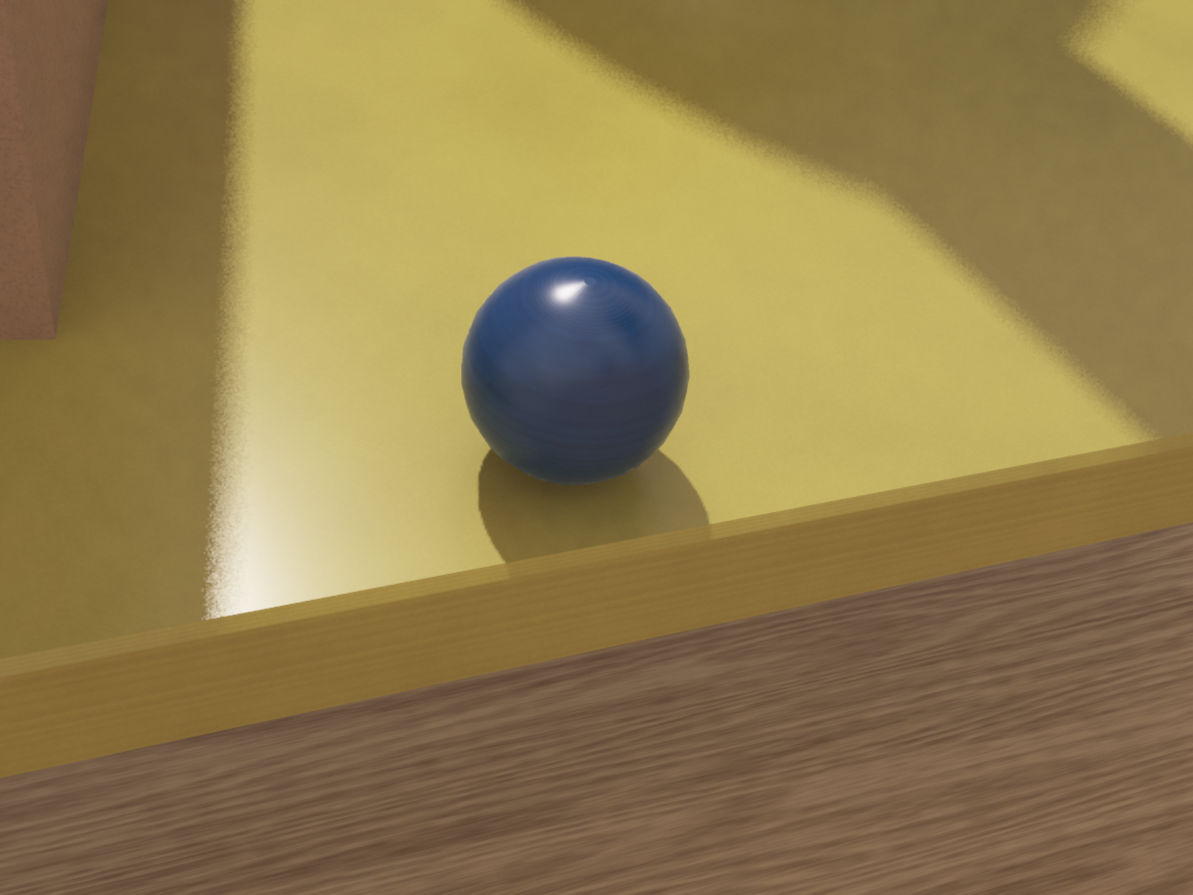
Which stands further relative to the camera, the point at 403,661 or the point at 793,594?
the point at 793,594

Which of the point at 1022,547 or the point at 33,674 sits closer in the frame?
the point at 33,674

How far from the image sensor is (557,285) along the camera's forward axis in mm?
249

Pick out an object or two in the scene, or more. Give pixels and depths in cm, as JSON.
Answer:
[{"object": "ball", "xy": [575, 370], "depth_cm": 24.3}]

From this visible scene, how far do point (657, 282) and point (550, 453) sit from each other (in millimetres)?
79

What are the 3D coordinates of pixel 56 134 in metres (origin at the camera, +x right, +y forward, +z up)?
(-0.102, 0.284, 0.059)

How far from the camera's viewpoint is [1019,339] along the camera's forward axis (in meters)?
0.320

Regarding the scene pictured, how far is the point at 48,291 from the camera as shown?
10.73 inches

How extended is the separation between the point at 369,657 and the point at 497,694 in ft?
3.727

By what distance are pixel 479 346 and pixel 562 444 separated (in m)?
0.022

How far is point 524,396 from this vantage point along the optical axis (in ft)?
0.806

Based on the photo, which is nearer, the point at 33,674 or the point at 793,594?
the point at 33,674

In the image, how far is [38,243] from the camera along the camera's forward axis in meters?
0.265

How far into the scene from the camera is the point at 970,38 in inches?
16.31

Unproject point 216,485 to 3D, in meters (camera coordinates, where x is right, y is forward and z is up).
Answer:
(-0.066, 0.260, -0.007)

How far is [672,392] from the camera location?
0.253 m

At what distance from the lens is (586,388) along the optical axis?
24.4cm

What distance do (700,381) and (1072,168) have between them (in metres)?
0.136
